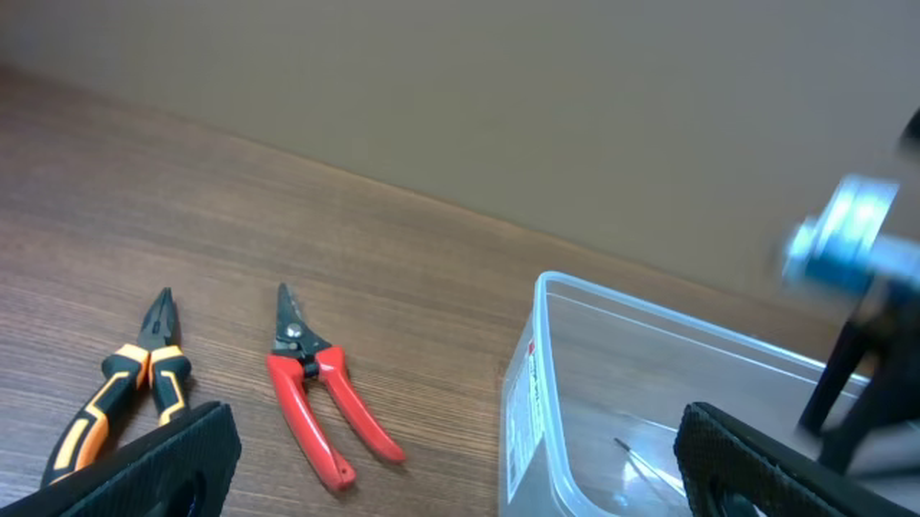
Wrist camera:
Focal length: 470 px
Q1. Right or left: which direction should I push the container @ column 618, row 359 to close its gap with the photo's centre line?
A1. Left.

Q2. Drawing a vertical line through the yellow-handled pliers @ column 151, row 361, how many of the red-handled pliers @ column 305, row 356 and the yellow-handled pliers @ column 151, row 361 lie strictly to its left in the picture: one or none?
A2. None.

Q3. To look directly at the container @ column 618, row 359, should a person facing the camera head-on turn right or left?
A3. Left.

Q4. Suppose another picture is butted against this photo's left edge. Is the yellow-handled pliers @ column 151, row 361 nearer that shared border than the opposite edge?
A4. Yes.

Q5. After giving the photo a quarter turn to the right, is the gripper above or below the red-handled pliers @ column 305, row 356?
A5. Below.

